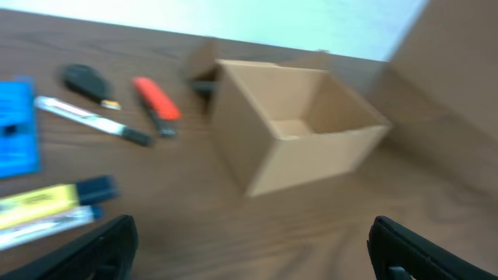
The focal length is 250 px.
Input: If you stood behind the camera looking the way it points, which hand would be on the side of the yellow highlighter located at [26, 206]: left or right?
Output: Left.
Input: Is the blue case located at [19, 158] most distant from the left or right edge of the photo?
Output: Right.
